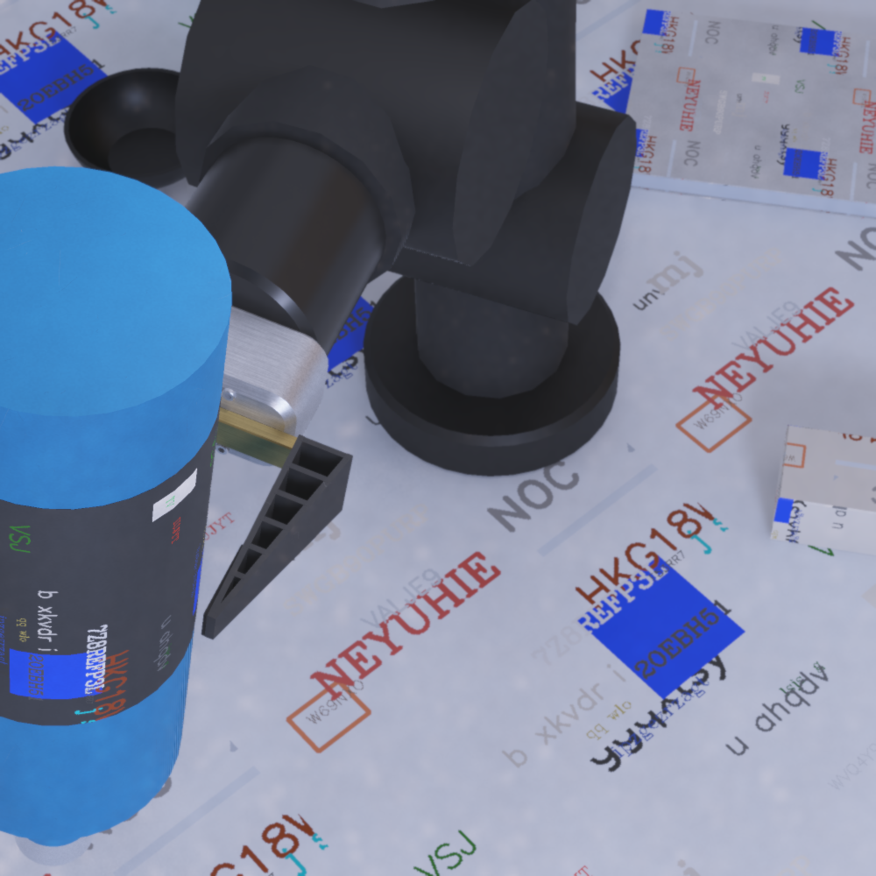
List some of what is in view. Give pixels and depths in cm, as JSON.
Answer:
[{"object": "bowl", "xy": [128, 126], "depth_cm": 128.7}]

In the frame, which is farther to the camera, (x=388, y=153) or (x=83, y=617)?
(x=388, y=153)

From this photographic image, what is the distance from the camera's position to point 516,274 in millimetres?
1006

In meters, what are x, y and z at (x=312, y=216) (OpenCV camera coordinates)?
(-0.045, -0.080, 0.744)

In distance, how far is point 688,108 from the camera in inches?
50.28

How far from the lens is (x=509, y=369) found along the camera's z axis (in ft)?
3.604

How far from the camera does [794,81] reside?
1.290 m

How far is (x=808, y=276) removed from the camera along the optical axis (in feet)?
3.974

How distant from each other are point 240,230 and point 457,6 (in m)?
0.133

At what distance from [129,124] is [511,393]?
0.335 m

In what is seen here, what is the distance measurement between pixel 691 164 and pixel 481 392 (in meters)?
0.234

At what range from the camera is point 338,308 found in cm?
74.9

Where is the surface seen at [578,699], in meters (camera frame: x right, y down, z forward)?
(0.071, 0.132, 1.044)

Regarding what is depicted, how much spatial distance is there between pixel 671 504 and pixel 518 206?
211 mm

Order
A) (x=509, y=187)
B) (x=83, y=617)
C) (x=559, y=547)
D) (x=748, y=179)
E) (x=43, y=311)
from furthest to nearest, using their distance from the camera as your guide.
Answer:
(x=748, y=179), (x=559, y=547), (x=509, y=187), (x=83, y=617), (x=43, y=311)

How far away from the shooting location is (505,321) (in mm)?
1066

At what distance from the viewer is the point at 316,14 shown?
0.789 metres

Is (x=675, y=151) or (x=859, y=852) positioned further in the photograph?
(x=675, y=151)
